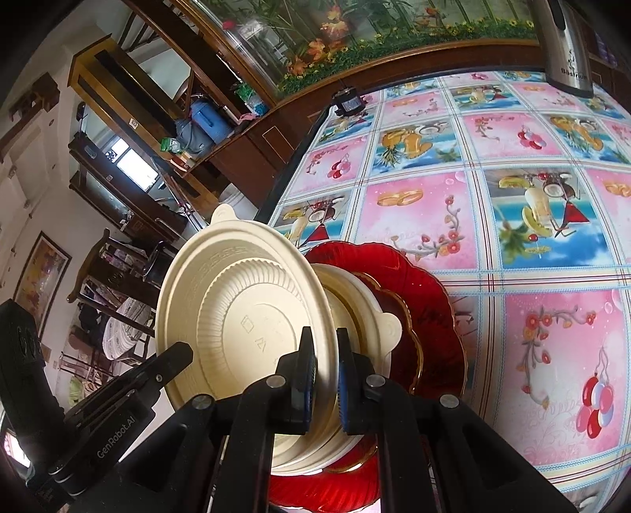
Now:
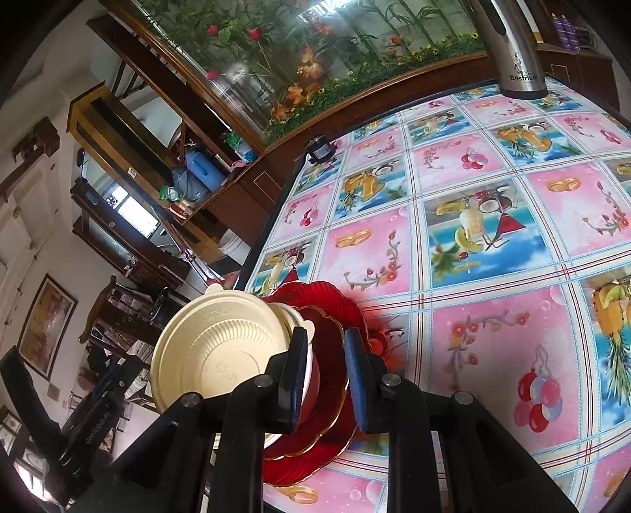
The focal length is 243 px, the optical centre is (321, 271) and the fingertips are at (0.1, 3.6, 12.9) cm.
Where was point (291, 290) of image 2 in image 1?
[333, 250]
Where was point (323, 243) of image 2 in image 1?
[361, 199]
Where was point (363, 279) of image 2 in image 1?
[416, 247]
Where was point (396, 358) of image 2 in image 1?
[464, 349]
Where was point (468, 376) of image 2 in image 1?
[539, 376]
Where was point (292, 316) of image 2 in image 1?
[345, 278]
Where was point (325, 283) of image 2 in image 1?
[382, 244]
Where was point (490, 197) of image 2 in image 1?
[554, 181]
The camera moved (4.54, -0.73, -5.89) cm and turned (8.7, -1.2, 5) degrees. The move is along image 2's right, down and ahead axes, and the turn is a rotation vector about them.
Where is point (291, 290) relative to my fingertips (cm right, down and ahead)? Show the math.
In image 1: (333, 250)
Lens distortion: small
Corrected for the turn = (333, 250) rotated by (-8.7, 1.2, -5) degrees = (338, 286)
Disparity in x = 338 - 291 = 47 px
Pixels from centre = 338 - 321 = 17 px
Depth = (focal length · move right - pixels from centre · move ahead) / disparity = (243 · 4.54 - 17 · (-5.89)) / 47 = (1103.22 - (-100.13)) / 47 = 1203.35 / 47 = 25.6 cm
Right of the camera = (x - centre x) · depth / focal length = (291 - 321) · 25.6 / 243 = -3.2 cm
Down from the camera = (y - centre y) · depth / focal length = (290 - 271) · 25.6 / 243 = 2.0 cm
Offset = (right, down, depth) - fingertips = (-3.2, 2.0, 25.6) - (0.1, 3.6, 12.9) = (-3.3, -1.6, 12.7) cm
Between the fingers? no
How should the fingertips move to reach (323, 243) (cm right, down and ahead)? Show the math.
In image 1: (361, 199)
Lens distortion: small
Corrected for the turn = (361, 199) rotated by (-8.7, 1.2, -5) degrees = (360, 234)
Disparity in x = 360 - 323 = 37 px
Pixels from centre = 360 - 321 = 39 px
Depth = (focal length · move right - pixels from centre · move ahead) / disparity = (243 · 4.54 - 39 · (-5.89)) / 37 = (1103.22 - (-229.71)) / 37 = 1332.93 / 37 = 36.0 cm
Right of the camera = (x - centre x) · depth / focal length = (323 - 321) · 36.0 / 243 = 0.3 cm
Down from the camera = (y - centre y) · depth / focal length = (243 - 271) · 36.0 / 243 = -4.1 cm
Offset = (right, down, depth) - fingertips = (0.3, -4.1, 36.0) - (0.1, 3.6, 12.9) = (0.2, -7.7, 23.1) cm
Between the fingers? no
